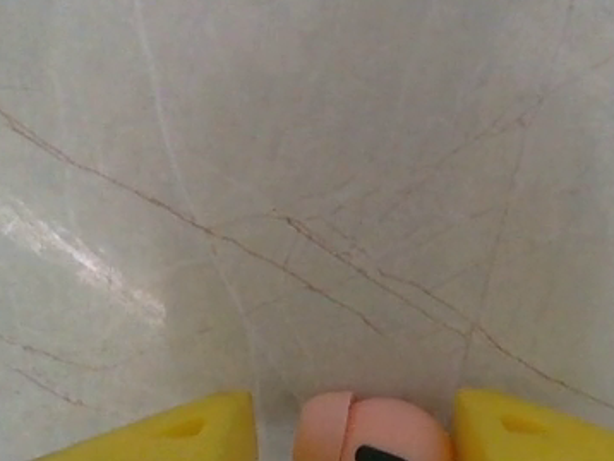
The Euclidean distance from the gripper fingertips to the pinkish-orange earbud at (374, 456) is 9 millimetres.
